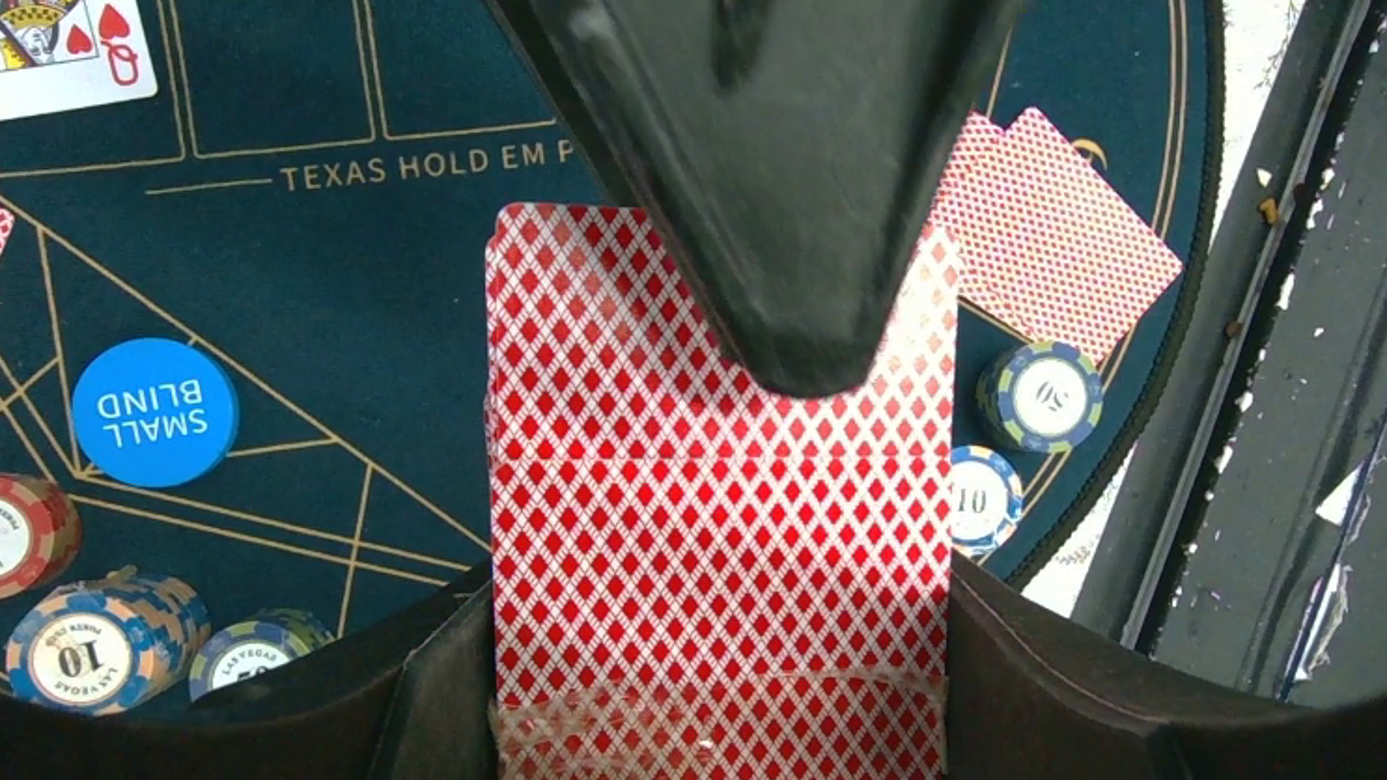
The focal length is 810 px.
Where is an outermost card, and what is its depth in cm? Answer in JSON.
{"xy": [47, 38], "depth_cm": 26.5}
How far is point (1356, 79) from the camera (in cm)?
33.1
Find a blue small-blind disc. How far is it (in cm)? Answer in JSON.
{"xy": [152, 394], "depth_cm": 26.6}
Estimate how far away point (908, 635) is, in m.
0.11
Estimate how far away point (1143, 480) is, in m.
0.33
